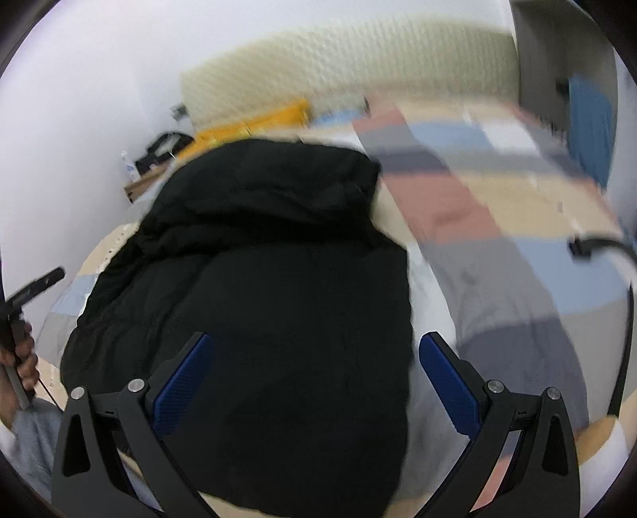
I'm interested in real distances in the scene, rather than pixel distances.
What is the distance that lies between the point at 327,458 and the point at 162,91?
184.9 cm

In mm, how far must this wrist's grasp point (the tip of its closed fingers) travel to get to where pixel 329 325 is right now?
107

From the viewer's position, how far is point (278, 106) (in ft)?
3.328

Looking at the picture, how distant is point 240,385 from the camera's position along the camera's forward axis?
0.629ft

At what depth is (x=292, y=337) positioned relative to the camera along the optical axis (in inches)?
8.86

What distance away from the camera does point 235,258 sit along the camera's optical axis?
13.02 inches

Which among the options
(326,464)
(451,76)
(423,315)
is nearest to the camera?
(326,464)

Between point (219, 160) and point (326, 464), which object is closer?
point (326, 464)

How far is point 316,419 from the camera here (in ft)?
0.539

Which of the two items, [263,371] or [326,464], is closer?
[326,464]

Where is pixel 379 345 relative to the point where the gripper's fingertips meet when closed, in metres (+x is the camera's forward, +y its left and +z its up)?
(0.078, -0.056, -0.037)

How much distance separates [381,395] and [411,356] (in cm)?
4.9

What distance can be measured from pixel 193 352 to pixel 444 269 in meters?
0.308

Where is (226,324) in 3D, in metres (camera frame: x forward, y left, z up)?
(0.243, 0.095, -0.064)

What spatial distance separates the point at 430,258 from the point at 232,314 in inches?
10.51

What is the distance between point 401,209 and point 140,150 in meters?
1.724

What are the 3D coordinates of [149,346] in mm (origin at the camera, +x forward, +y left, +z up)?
(233, 199, -100)

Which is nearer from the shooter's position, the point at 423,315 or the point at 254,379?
the point at 254,379

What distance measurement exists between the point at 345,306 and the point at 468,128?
2.528 ft

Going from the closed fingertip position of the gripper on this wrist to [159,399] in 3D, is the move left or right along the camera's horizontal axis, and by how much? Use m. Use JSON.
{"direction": "left", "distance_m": 0.051}

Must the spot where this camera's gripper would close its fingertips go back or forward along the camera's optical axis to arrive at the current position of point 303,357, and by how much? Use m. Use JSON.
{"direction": "forward", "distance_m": 0.079}

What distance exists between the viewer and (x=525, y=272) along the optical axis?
0.870 ft

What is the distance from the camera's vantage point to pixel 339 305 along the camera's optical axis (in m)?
0.251

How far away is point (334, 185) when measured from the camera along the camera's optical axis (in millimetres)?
318

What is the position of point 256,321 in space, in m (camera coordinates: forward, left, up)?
(0.243, 0.061, -0.060)

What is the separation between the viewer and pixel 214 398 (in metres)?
0.183

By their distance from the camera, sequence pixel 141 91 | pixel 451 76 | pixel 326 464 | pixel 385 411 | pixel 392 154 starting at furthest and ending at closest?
1. pixel 141 91
2. pixel 451 76
3. pixel 392 154
4. pixel 385 411
5. pixel 326 464
